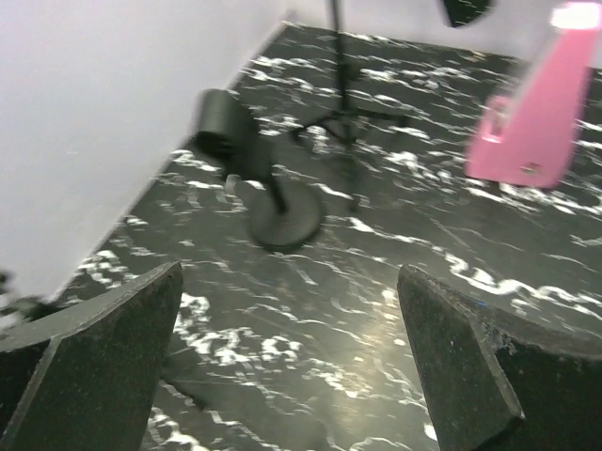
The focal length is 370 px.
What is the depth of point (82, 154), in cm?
49.4
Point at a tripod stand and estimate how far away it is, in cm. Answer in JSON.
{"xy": [348, 113], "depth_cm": 47.9}
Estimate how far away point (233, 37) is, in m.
0.664
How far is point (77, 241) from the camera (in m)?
0.528
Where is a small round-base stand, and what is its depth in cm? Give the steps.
Location: (285, 211)
Edge pixels: (268, 250), (302, 183)
Size in the image = sqrt((302 - 268)^2 + (250 - 183)^2) = 75 px
Real size ≈ 10.8 cm
Depth = focal length * real size / size in the image = 370 * 10.8 / 75 = 53.3 cm
